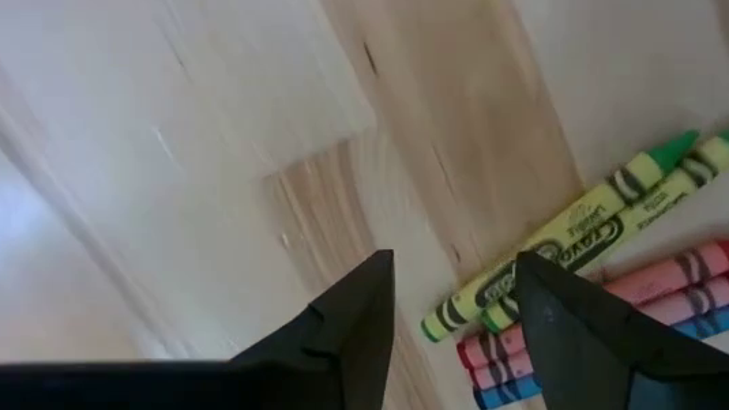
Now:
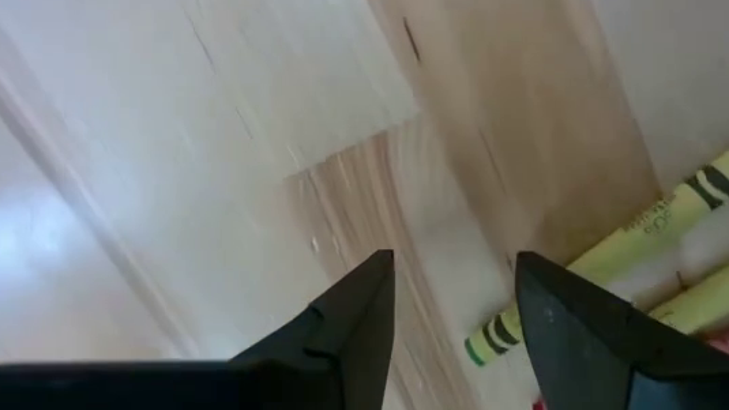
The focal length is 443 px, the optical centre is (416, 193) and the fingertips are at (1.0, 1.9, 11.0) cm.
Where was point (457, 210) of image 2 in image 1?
[411, 209]
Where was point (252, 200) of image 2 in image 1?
[226, 199]
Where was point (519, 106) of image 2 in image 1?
[464, 118]
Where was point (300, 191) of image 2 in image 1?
[271, 191]
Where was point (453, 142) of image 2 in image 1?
[407, 150]
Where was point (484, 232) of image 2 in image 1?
[434, 227]
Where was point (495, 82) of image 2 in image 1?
[443, 97]
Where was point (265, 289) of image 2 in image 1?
[239, 282]
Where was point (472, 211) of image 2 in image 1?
[424, 210]
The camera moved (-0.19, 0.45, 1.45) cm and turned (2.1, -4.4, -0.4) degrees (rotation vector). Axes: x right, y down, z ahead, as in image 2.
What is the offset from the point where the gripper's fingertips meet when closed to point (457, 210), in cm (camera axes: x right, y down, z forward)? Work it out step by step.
In image 1: (411, 209)
Lens distortion: small
Without the rotation = (411, 209) rotated by (-2.1, 4.4, 0.4) degrees = (445, 225)
Disparity in y = 225 - 210 = 15 px
Pixels from centre = 225 - 193 = 32 px
Depth = (focal length · move down - pixels from centre · move ahead) / disparity = (443 · 0.45 - 32 · 1.45) / 15 = (199.35 - 46.4) / 15 = 152.95 / 15 = 10.2 cm
Right of the camera = (x - centre x) · depth / focal length = (457 - 416) · 10.2 / 443 = 0.9 cm
Down from the camera = (y - centre y) · depth / focal length = (210 - 193) · 10.2 / 443 = 0.4 cm
Offset = (right, down, depth) - fingertips = (0.9, 0.4, 10.2) - (1.0, 1.9, 11.0) = (-0.1, -1.5, -0.8) cm
Would the fingertips close on that exact spot? maybe
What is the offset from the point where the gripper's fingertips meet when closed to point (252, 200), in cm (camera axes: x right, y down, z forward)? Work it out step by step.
In image 1: (226, 199)
Lens distortion: small
Without the rotation = (226, 199) rotated by (-2.1, 4.4, 0.4) degrees = (265, 214)
Disparity in y = 214 - 200 = 14 px
Pixels from centre = 214 - 193 = 21 px
Depth = (focal length · move down - pixels from centre · move ahead) / disparity = (443 · 0.45 - 21 · 1.45) / 14 = (199.35 - 30.45) / 14 = 168.9 / 14 = 12.1 cm
Right of the camera = (x - centre x) · depth / focal length = (252 - 416) · 12.1 / 443 = -4.5 cm
Down from the camera = (y - centre y) · depth / focal length = (200 - 193) · 12.1 / 443 = 0.2 cm
Offset = (right, down, depth) - fingertips = (-4.5, 0.2, 12.1) - (1.0, 1.9, 11.0) = (-5.5, -1.7, 1.1) cm
Would the fingertips close on that exact spot? no
